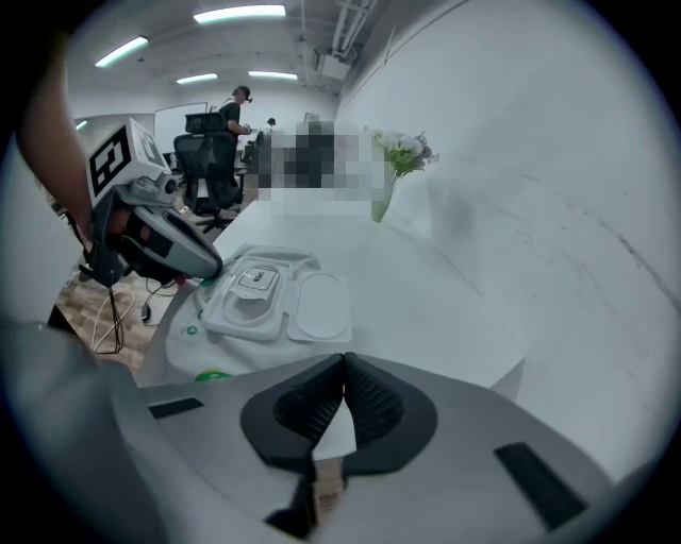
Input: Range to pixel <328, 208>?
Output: about 55.8 centimetres
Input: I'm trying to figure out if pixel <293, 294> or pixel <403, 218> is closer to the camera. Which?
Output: pixel <293, 294>
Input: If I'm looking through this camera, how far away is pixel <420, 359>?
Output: about 18.9 centimetres
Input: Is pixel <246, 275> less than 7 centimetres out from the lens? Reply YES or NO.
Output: NO
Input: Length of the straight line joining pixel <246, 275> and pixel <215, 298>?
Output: about 3.7 centimetres
